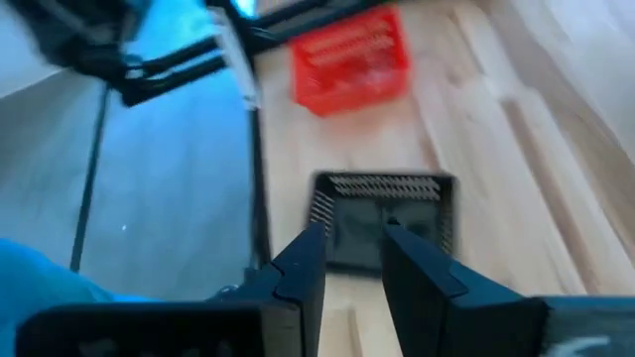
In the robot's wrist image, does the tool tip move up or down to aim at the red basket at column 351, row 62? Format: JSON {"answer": "up"}
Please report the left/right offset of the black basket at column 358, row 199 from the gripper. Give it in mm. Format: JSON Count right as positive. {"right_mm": 32}
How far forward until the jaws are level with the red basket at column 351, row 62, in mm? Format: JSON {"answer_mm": 404}
